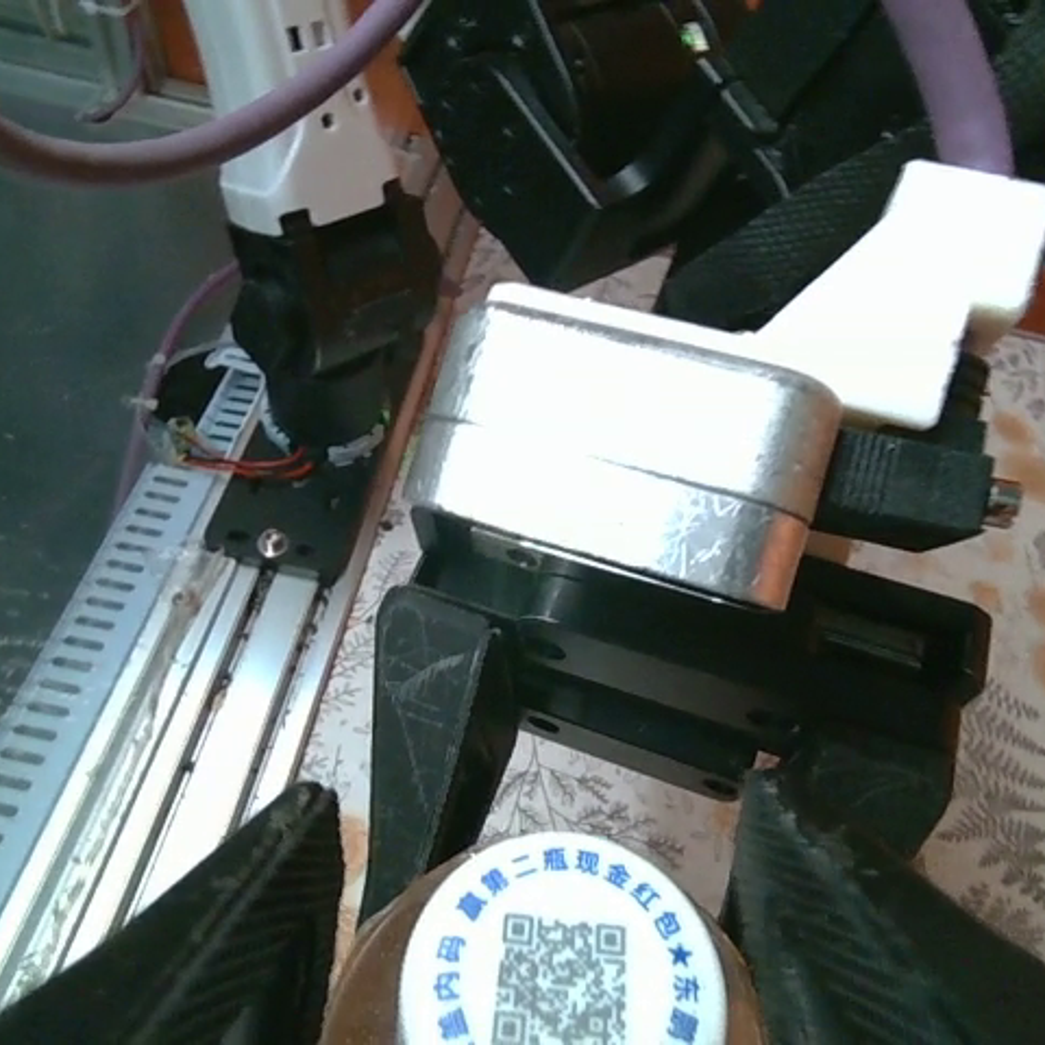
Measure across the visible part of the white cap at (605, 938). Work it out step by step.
True span ≈ 2.6 cm
Opposite edges: (412, 938), (710, 938)
Apparent span = 710 - 412 = 298 px
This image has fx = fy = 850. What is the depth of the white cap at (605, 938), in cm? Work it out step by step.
Depth = focal length × true span / apparent span = 850 × 2.6 / 298 = 7.4 cm
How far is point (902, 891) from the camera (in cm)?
6.3
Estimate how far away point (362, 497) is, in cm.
45.3
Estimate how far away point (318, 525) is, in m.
0.436
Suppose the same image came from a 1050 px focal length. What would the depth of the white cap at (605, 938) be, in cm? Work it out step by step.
Depth = focal length × true span / apparent span = 1050 × 2.6 / 298 = 9.2 cm
